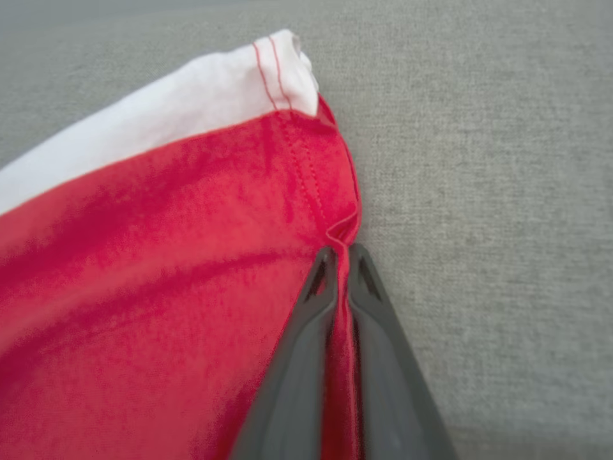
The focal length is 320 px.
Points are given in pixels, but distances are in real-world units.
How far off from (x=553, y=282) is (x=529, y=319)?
1.4 centimetres

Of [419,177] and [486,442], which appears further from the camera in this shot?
[419,177]

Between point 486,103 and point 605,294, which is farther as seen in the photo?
point 486,103

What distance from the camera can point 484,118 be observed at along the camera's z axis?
10.9 centimetres

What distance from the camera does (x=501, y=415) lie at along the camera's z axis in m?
0.077

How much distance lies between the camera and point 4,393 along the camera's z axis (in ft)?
0.350

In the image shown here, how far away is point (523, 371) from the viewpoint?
3.13 inches

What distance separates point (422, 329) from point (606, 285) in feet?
0.179

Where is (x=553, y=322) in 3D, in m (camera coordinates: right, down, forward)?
(0.068, 0.026, 0.082)

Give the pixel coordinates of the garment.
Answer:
[113,255]

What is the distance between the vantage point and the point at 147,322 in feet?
0.349

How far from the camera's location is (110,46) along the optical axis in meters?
0.170

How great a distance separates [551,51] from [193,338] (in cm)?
17.0

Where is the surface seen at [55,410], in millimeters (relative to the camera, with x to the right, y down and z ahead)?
(-80, 57, 102)

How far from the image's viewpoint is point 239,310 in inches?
4.00

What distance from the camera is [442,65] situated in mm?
122

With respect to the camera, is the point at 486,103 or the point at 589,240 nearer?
the point at 589,240

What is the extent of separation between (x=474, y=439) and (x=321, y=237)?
0.229 ft
